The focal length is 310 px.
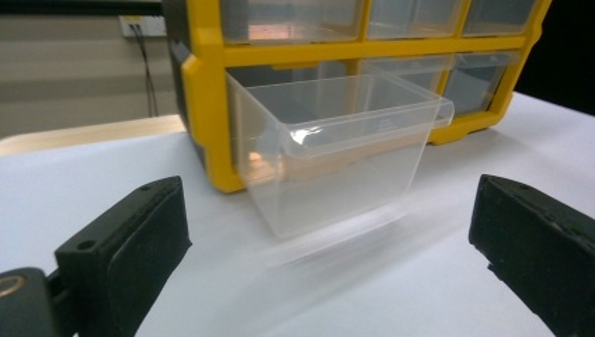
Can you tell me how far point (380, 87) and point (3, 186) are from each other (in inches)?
12.64

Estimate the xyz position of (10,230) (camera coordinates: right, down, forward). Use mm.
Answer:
(-201, 43, 212)

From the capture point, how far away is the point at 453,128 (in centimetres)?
36.1

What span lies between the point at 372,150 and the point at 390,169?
28 millimetres

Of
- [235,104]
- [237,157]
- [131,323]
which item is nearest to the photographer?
[131,323]

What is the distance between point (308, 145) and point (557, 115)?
0.53 m

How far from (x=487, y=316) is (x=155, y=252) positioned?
7.89 inches

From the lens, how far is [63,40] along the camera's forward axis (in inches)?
43.88

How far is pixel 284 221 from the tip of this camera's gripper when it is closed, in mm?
97

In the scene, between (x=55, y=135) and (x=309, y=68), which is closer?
(x=309, y=68)

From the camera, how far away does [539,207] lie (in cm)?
7.1

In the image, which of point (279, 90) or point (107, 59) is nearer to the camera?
point (279, 90)

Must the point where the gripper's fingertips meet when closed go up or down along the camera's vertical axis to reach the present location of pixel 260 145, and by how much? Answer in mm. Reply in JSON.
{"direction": "up", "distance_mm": 22}

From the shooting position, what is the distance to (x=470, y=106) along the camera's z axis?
1.260 ft

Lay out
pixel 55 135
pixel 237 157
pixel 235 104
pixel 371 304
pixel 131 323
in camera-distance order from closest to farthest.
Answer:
1. pixel 131 323
2. pixel 371 304
3. pixel 235 104
4. pixel 237 157
5. pixel 55 135

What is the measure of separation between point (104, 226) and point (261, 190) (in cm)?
14.6

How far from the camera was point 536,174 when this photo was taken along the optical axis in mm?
327

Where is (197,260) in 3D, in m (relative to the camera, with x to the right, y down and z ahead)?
(-0.067, 0.061, 0.203)

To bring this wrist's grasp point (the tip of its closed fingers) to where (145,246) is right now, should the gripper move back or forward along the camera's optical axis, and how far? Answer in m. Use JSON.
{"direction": "back", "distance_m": 0.044}

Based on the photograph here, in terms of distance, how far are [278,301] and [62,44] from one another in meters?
1.38

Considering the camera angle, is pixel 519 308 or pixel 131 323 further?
pixel 519 308

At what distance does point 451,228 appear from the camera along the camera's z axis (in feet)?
0.81

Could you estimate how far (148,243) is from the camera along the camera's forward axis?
71 millimetres

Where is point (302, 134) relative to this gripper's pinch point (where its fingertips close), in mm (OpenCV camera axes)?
(-7, -25, 39)

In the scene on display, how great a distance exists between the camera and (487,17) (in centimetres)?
31.7

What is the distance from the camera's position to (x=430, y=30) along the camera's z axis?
0.938ft

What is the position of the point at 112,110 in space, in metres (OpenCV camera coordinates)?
(-0.796, -0.252, 1.304)
